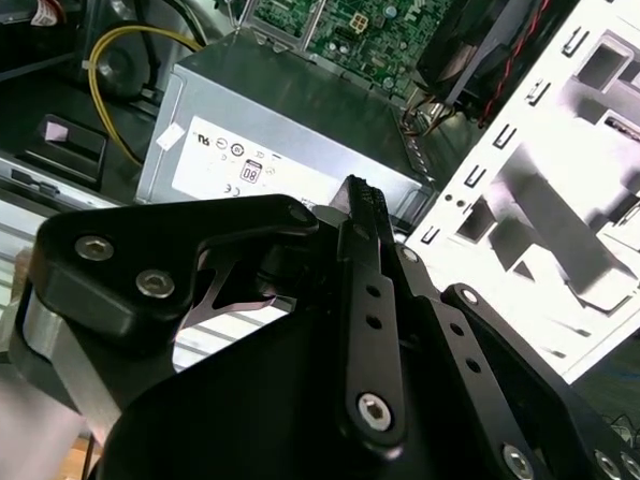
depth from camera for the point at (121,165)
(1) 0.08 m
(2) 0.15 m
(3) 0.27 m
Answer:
3
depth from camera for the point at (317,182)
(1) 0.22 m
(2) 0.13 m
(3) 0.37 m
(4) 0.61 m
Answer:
1
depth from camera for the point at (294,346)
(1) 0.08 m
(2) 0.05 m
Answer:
1
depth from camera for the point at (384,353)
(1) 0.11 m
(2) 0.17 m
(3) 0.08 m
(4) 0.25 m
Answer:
3
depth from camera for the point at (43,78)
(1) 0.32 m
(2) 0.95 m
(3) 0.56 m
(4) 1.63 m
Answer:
1
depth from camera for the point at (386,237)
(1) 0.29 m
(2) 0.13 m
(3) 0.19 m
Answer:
2
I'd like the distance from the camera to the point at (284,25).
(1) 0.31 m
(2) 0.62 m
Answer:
1
